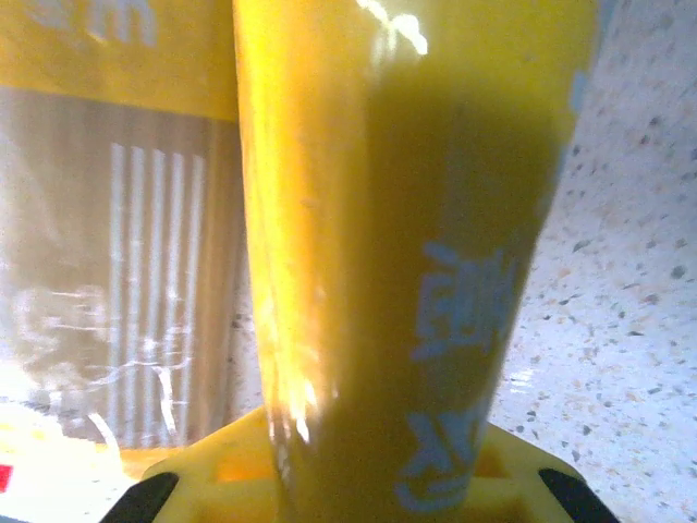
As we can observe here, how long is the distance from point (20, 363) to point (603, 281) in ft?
0.604

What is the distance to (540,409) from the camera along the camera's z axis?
0.138m

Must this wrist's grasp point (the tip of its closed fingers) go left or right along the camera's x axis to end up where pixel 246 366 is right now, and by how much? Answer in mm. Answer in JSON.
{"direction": "left", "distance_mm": 38}

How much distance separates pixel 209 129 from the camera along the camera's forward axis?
0.119 metres

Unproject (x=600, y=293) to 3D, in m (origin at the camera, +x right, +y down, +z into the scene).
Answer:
(0.076, 0.008, 0.128)

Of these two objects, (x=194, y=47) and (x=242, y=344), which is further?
(x=242, y=344)

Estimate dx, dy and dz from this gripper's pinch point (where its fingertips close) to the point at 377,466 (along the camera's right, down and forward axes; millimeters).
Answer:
(2, -8, -36)

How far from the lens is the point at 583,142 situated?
12.0cm

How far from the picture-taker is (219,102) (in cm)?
11.8

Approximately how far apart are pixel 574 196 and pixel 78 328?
154 mm

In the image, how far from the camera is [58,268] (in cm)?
12.6

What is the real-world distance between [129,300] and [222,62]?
74 mm

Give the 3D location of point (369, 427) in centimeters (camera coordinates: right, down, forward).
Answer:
(0.3, 2.1, 5.6)

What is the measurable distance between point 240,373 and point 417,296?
0.111 metres

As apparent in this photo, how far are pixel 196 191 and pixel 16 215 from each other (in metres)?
0.054

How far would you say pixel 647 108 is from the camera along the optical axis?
0.115m

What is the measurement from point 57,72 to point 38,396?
99 mm

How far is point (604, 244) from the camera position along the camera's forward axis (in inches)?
4.91

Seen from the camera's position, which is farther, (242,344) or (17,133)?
(242,344)

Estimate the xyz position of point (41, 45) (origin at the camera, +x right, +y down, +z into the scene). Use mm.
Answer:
(-80, -57, 109)

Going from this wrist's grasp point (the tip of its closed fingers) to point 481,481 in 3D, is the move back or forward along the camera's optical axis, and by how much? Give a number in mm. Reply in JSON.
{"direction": "back", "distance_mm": 34}

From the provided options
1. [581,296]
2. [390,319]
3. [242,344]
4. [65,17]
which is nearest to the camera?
[390,319]

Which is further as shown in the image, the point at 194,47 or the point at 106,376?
the point at 106,376

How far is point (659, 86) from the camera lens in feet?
0.373

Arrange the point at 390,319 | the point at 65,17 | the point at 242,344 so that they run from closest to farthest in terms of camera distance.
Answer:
the point at 390,319
the point at 65,17
the point at 242,344

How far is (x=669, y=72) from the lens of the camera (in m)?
0.113

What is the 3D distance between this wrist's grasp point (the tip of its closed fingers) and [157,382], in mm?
75
